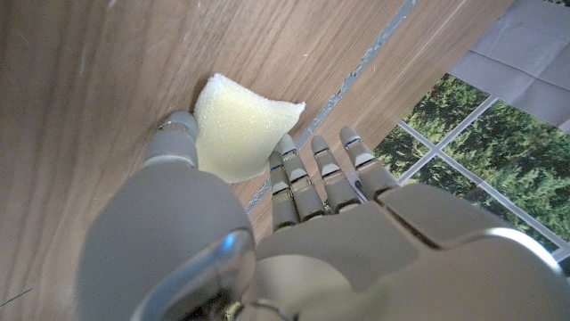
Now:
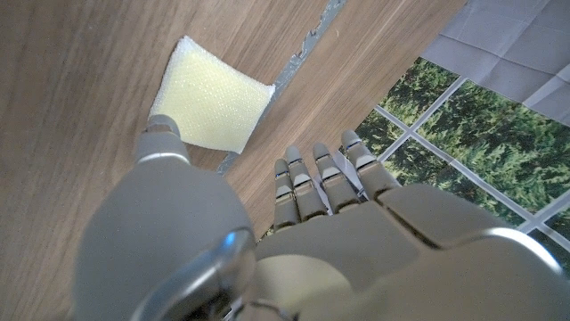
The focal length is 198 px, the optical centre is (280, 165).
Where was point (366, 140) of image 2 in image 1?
[390, 156]
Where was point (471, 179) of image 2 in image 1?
[501, 202]
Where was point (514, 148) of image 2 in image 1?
[548, 173]
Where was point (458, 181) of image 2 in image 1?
[487, 203]
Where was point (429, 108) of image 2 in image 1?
[457, 127]
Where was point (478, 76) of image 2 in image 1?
[511, 96]
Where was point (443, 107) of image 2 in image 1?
[471, 126]
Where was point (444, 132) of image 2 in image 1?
[473, 152]
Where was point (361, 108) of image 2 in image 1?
[386, 125]
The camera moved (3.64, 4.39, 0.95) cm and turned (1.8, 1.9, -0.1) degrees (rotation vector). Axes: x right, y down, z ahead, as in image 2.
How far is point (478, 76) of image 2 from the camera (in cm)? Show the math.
In image 1: (511, 96)
Lens distortion: small, but non-square pixels can throw off triangulation
Estimated depth ≈ 33.3 cm
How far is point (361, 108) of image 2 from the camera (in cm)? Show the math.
In image 1: (386, 125)
Lens distortion: small
With the camera's turn undone = (386, 125) rotated by (-1.8, -1.9, 0.1) degrees = (377, 132)
Parallax in y = 132 - 108 = 24 px
Pixels from centre = 132 - 165 = -33 px
Depth = (focal length · move down - pixels from centre · move ahead) / parallax = (198 · 4.39 - (-33) · 0.95) / 24 = (869.22 - (-31.35)) / 24 = 900.57 / 24 = 37.5 cm
